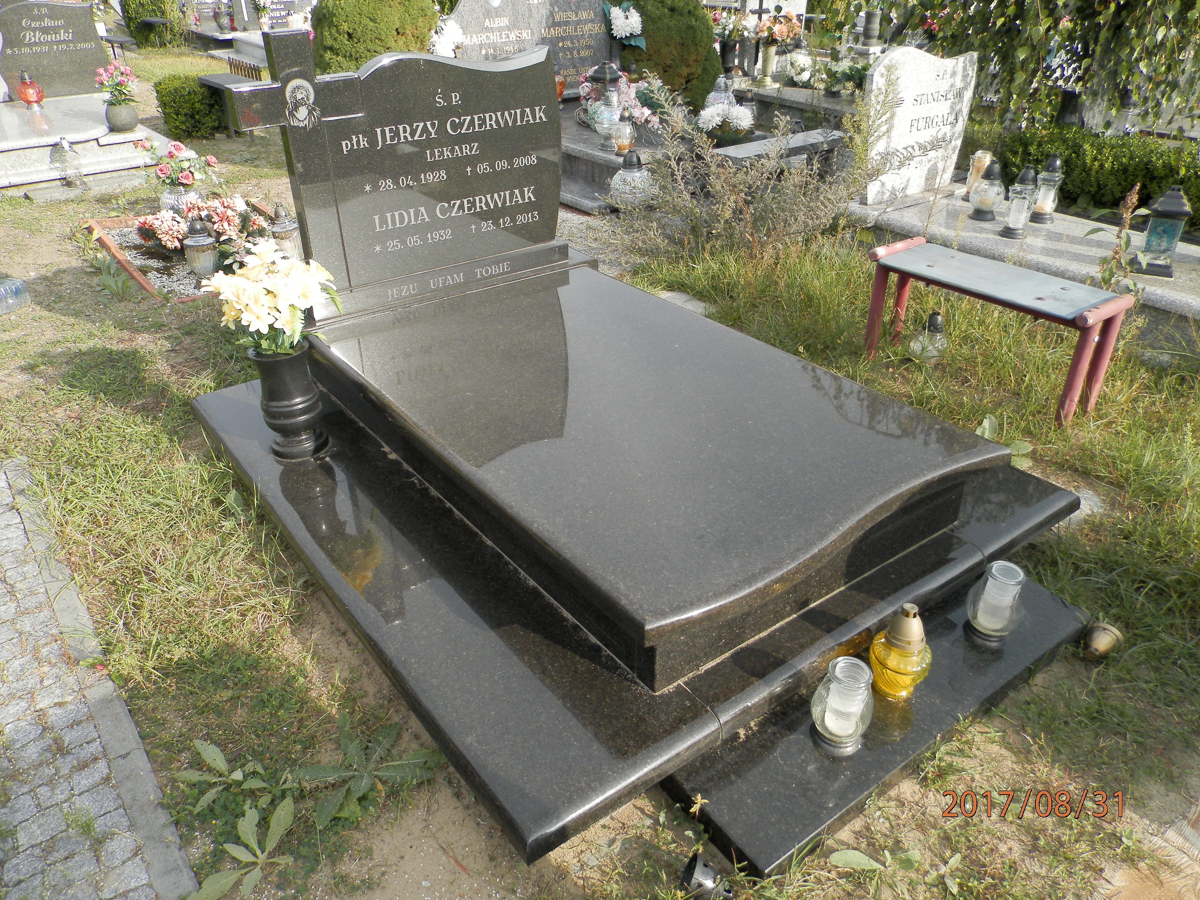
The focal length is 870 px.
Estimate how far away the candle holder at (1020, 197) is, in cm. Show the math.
Opposite edges: (1029, 164), (1012, 238)
Actual size ≈ 30.3 cm
Size in the image = √((1029 − 1012)² + (238 − 164)²) = 76 px
Depth = focal length × actual size ÷ size in the image = 870 × 30.3 ÷ 76 = 346.9 cm
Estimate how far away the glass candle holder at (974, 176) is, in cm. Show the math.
Opposite edges: (990, 151), (961, 199)
Actual size ≈ 29.6 cm
Size in the image = √((990 − 961)² + (199 − 151)²) = 56 px
Depth = focal length × actual size ÷ size in the image = 870 × 29.6 ÷ 56 = 459.9 cm
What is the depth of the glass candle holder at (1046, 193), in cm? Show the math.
Opposite edges: (1056, 153), (1040, 224)
Actual size ≈ 30.1 cm
Size in the image = √((1056 − 1040)² + (224 − 153)²) = 73 px
Depth = focal length × actual size ÷ size in the image = 870 × 30.1 ÷ 73 = 358.7 cm
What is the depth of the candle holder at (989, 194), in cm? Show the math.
Opposite edges: (997, 162), (971, 219)
Actual size ≈ 26.6 cm
Size in the image = √((997 − 971)² + (219 − 162)²) = 63 px
Depth = focal length × actual size ÷ size in the image = 870 × 26.6 ÷ 63 = 367.3 cm
